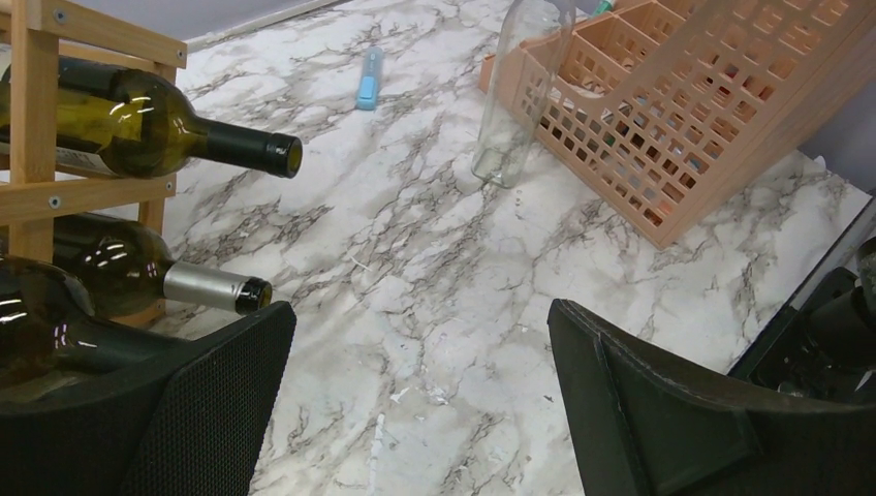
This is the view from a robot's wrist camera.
Q1. From fingertips to the dark bottle near column 56, row 336, what's the distance?
A1. 195 mm

Q2. From fingertips to the wine rack near column 50, row 28, what's the distance?
A2. 270 mm

